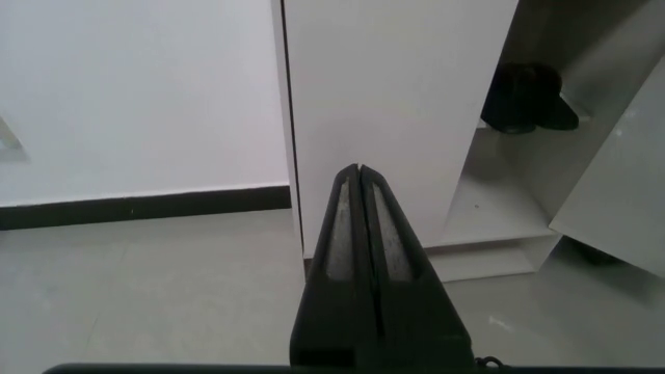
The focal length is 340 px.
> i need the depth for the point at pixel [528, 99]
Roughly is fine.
52 cm or so.
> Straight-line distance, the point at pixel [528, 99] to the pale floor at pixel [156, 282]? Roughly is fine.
About 75 cm apart.
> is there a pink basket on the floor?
No, there's no pink basket on the floor.
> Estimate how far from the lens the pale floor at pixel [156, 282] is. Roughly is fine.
Close to 68 cm.
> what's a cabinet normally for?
storing things
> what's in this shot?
A black gripper points toward a white cabinet with an open door on a pale, shiny floor, with a dark item sitting on a shelf inside.
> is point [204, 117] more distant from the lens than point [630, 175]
yes
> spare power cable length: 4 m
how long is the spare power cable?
4 m
